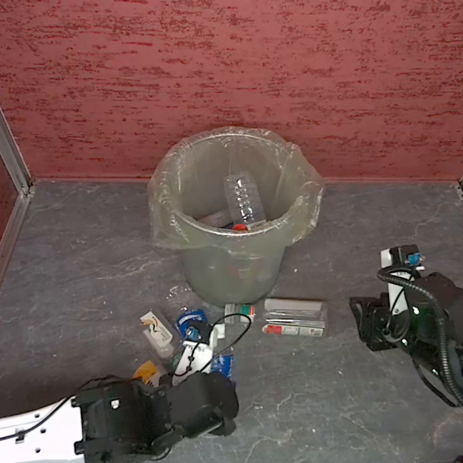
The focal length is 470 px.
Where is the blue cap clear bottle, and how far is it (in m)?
(242, 190), 0.999 m
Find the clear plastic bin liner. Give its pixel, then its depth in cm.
(261, 196), 98.2 cm
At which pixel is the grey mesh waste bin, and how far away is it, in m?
(262, 196), 0.982 m
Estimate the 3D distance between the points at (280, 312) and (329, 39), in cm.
57.3
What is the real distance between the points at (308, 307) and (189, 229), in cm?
34.0
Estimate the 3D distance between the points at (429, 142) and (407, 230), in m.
0.231
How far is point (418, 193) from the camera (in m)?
1.224
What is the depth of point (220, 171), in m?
0.969
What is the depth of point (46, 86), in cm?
104.8
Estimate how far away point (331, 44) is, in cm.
96.1
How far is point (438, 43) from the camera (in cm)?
96.1
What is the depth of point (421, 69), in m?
1.012
